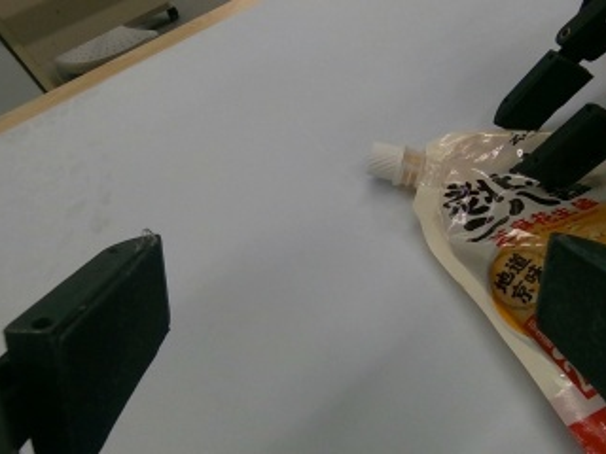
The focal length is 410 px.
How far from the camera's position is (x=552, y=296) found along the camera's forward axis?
8.8cm

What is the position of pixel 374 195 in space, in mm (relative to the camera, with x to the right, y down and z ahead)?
(37, -16, 215)

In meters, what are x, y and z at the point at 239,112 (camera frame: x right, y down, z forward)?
(-0.045, -0.081, 0.291)

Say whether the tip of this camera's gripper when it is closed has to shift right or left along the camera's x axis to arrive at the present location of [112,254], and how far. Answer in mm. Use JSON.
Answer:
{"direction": "left", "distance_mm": 50}

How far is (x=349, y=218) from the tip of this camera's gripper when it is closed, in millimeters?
97

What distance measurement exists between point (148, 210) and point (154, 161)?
46 mm

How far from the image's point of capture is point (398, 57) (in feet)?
0.952

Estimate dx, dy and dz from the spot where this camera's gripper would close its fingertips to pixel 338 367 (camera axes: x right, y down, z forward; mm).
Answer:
(3, 49, 50)

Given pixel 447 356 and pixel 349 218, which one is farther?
pixel 349 218

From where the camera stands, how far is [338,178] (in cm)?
22.9

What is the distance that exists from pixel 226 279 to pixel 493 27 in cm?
25.4

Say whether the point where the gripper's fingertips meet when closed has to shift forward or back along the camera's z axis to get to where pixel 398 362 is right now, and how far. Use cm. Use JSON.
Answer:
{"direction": "forward", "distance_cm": 4.6}

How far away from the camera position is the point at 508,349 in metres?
0.153

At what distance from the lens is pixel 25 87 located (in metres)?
1.195

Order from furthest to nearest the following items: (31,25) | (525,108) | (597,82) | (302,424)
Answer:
(31,25) > (597,82) > (525,108) > (302,424)

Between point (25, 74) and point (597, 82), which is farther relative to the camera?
point (25, 74)

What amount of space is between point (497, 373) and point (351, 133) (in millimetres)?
156

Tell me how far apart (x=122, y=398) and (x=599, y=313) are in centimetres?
9.0

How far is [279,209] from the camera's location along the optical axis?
225 mm

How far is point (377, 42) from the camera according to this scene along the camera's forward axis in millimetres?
308

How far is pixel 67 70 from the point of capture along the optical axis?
65.34 inches

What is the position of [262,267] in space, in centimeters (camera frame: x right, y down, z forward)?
(-2.0, 2.0, 20.3)

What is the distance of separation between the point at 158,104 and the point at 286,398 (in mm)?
254

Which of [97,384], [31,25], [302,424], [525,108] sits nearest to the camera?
[97,384]

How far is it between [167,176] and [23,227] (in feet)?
0.323

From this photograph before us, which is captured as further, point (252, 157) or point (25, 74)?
point (25, 74)

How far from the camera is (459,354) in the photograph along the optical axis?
6.13 inches
